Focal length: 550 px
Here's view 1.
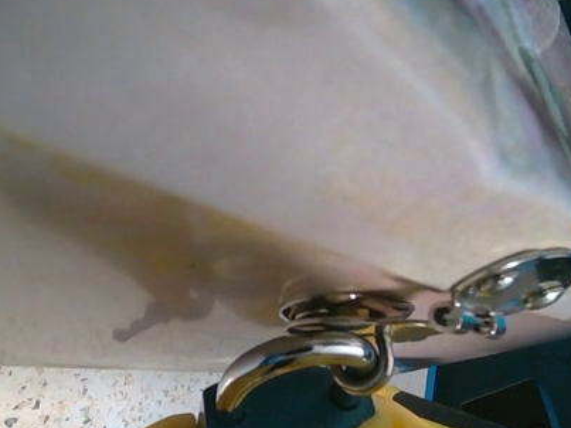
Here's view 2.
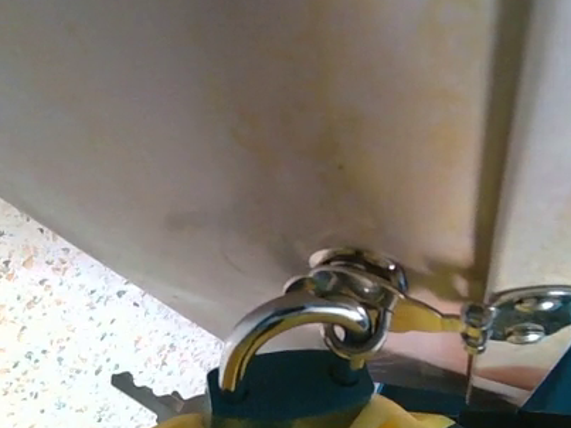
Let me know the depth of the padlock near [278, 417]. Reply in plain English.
I'd say 7.5 cm.
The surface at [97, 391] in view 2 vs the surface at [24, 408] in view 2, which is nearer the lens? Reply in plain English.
That would be the surface at [24, 408] in view 2.
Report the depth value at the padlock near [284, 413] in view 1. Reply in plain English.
About 7.9 cm from the camera.
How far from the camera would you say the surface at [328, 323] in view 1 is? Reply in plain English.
7.5 cm or so.
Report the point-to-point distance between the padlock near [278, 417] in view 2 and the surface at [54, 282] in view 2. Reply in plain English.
They're about 13.1 cm apart.
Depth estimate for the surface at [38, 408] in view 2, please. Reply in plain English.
I'd say 19.6 cm.
